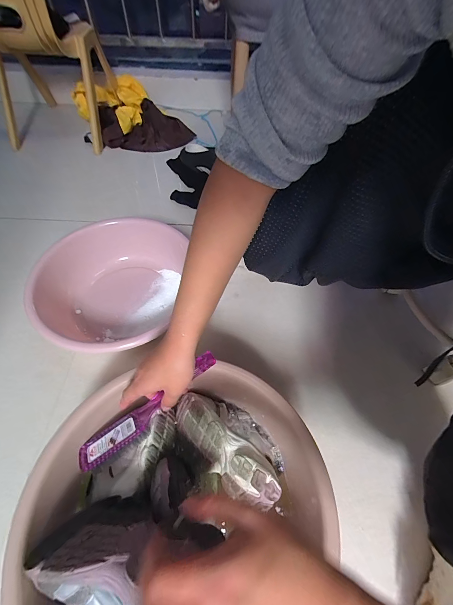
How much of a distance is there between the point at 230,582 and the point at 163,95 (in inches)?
58.50

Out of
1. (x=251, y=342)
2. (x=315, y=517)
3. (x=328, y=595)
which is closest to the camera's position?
(x=328, y=595)

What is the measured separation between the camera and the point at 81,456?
1.275 feet

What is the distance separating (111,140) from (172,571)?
1215 millimetres

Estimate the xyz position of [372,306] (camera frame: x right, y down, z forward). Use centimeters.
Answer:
(32.2, 0.9, 60.7)

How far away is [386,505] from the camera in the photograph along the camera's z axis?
446 millimetres

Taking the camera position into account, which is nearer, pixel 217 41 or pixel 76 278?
pixel 76 278

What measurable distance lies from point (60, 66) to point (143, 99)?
1.327ft

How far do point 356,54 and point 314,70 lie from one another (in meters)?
0.03

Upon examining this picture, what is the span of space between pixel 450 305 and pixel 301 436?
510 millimetres

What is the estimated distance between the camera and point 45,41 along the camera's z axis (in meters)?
0.82

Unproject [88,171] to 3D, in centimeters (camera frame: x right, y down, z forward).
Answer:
(-53.7, -51.1, 107.7)

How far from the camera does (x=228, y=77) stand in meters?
1.21

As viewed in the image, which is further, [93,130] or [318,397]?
[93,130]

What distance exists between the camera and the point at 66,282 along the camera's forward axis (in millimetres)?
606

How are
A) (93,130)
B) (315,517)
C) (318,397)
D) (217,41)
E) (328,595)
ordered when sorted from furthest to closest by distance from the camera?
(217,41)
(93,130)
(318,397)
(315,517)
(328,595)

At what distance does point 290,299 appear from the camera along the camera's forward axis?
0.65 meters

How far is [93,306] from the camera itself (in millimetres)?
625

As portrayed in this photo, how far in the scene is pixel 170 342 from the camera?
0.33 metres

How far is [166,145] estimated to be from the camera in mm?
1081

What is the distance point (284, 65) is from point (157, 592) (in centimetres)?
37.9

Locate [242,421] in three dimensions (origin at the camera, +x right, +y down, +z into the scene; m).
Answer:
(0.026, 0.197, 0.458)

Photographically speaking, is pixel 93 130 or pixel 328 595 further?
pixel 93 130
